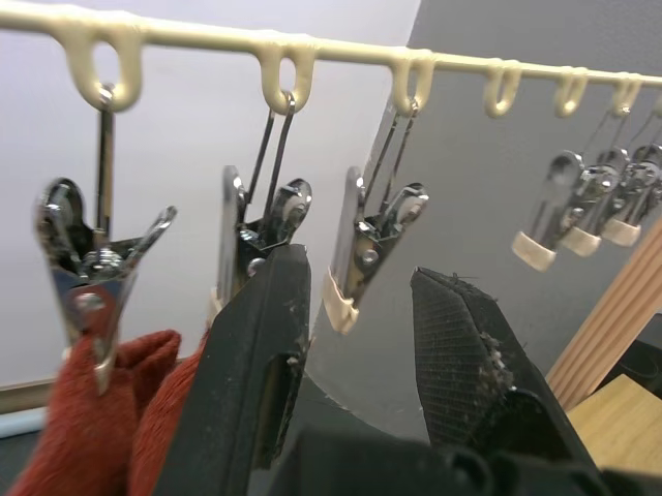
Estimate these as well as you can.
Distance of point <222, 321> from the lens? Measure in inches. Around 2.9 in
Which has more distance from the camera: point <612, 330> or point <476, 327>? Point <612, 330>
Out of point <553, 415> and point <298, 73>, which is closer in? Point <553, 415>
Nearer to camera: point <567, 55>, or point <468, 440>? Point <468, 440>
